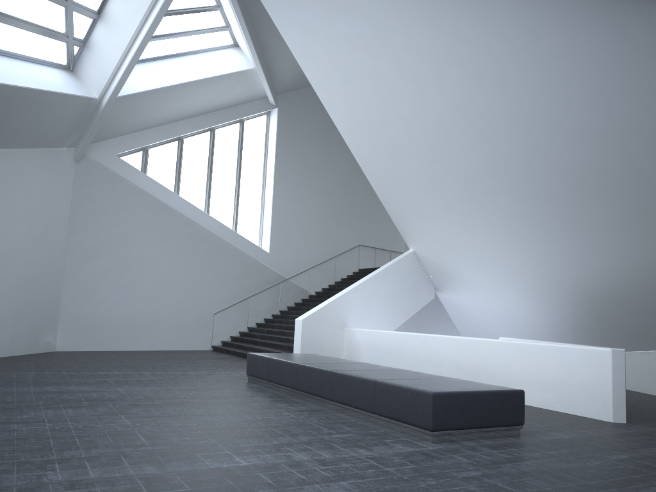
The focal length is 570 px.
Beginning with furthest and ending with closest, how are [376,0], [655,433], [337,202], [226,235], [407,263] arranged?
[337,202]
[226,235]
[407,263]
[376,0]
[655,433]

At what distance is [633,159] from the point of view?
348 inches

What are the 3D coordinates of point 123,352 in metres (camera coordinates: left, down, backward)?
(6.21, 3.22, -17.24)

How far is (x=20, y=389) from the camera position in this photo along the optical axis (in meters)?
8.86

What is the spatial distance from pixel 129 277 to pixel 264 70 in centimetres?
833

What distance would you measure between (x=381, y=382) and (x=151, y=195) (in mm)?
13532

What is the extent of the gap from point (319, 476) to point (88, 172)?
14.9 m

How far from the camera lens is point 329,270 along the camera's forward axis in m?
24.4

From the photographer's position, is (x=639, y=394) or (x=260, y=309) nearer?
(x=639, y=394)

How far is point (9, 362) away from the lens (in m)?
12.7

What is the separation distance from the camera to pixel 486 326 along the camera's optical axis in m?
19.4

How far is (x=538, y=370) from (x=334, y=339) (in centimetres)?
645

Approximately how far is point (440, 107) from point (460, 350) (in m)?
4.94

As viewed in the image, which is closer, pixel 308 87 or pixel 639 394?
pixel 639 394

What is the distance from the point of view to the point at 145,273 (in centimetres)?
1838

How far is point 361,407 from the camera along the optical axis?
766cm

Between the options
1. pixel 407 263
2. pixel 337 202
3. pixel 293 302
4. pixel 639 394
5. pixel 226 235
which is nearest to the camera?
pixel 639 394

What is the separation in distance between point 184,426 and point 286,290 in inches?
625

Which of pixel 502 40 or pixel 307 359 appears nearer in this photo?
pixel 502 40

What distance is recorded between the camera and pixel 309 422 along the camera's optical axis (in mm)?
7315

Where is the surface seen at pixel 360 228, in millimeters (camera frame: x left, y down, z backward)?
(-1506, -804, -25928)

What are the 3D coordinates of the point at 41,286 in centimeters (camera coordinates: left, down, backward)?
(779, 111, -1544)

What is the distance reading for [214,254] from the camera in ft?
66.5
